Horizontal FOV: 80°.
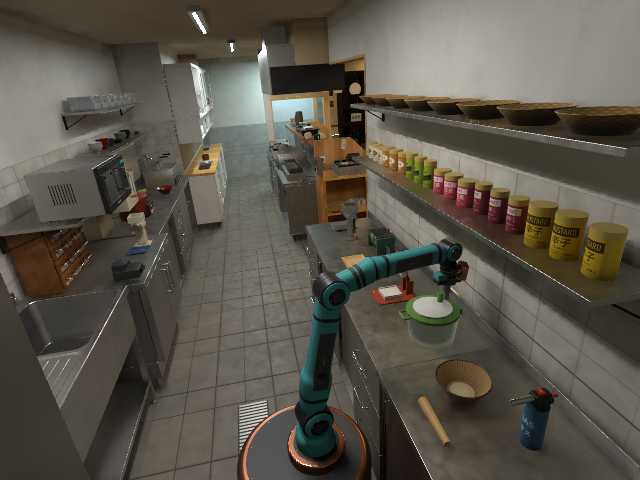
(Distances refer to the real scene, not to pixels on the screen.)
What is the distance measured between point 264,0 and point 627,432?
3.172 m

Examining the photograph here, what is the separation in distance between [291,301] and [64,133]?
7.909ft

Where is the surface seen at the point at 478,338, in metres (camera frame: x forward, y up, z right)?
(1.720, -0.441, 0.709)

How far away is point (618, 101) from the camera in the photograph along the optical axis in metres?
1.004

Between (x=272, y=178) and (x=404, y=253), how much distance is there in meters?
5.812

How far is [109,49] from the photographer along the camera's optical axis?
4.635 m

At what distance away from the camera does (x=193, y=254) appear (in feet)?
16.241

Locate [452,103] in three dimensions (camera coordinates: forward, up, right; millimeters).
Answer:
(1469, 522, 506)

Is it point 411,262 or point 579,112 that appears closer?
point 579,112

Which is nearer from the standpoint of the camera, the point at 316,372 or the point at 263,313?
the point at 316,372

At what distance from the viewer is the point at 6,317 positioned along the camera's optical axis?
939 millimetres

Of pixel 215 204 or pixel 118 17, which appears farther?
pixel 215 204

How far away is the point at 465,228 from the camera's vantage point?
137.2 cm

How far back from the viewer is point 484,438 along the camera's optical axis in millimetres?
1254

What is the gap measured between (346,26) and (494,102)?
224.2 cm

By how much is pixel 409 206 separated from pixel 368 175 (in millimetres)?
825

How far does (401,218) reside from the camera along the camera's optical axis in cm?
259.4

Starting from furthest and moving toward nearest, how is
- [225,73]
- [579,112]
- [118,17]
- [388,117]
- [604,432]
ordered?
[225,73]
[118,17]
[388,117]
[604,432]
[579,112]

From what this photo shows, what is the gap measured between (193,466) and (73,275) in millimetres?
1359

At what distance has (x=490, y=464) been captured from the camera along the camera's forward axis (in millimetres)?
1170

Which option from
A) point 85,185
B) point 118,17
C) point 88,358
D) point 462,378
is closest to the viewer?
point 462,378

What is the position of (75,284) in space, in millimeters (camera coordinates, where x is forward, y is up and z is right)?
(2440, -282, -1552)

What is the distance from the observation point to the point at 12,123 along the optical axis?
2457 millimetres
